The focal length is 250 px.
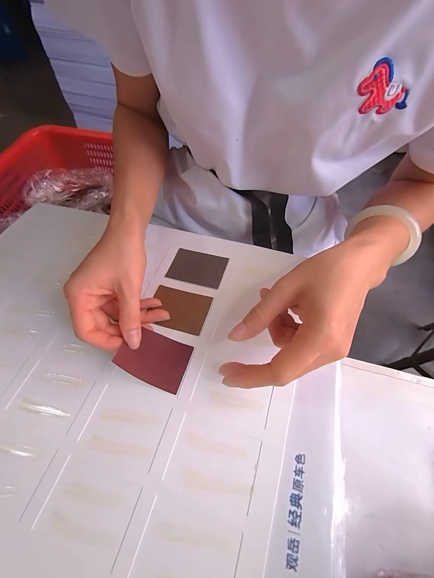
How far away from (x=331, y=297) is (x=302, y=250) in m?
0.20

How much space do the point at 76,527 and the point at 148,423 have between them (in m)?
0.08

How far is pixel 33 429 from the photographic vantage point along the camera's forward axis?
225mm

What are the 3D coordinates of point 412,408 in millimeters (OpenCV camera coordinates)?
(200, 122, 255)

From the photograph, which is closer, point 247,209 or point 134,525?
point 134,525

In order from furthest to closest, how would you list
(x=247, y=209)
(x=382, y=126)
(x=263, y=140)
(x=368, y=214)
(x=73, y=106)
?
(x=73, y=106)
(x=247, y=209)
(x=368, y=214)
(x=263, y=140)
(x=382, y=126)

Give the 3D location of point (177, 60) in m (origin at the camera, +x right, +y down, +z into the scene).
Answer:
(-0.031, -0.177, 0.194)

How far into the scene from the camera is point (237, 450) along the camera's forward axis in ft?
0.69

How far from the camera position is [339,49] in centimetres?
16.3

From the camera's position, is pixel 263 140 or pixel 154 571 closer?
pixel 154 571

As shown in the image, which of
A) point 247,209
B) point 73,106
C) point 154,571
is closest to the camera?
point 154,571

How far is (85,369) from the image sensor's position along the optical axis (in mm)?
252

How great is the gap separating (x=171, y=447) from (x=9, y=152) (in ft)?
2.51

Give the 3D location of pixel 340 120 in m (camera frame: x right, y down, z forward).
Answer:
(0.096, -0.131, 0.193)

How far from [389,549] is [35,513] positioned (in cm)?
27.8

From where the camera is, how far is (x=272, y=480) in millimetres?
198

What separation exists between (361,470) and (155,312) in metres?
0.25

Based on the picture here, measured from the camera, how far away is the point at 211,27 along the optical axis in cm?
17.3

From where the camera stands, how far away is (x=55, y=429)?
8.80 inches

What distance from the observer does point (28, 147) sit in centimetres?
63.2

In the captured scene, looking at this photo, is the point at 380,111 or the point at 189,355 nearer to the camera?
the point at 380,111

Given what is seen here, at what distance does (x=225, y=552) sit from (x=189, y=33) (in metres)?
0.37

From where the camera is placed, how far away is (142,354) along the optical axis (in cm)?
24.3
